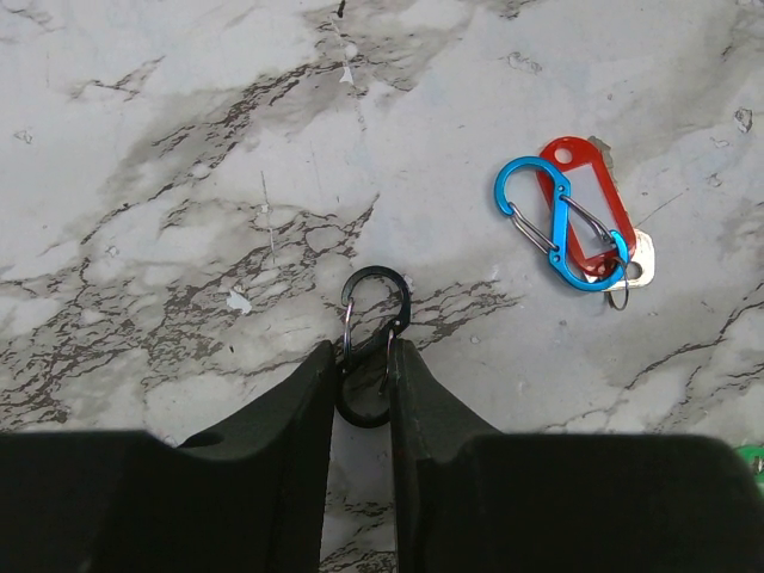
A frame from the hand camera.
Query: If the photo were rotated 90 degrees clockwise, which would be further left: the red key tag at column 574, row 155 or the blue clip?
Result: The blue clip
Query: Suppose the image were accidentally flipped top-to-bottom. On which side of centre would the blue clip then be, left or right?
Result: Right
Query: If y coordinates were measured upward from the bottom edge of the photo, which of the red key tag at column 574, row 155 or the blue clip would have the larger y?
Result: The red key tag
Query: Turning the photo upside down by flipping it top to bottom, on which side would the blue clip appear, left or right?
Result: Right
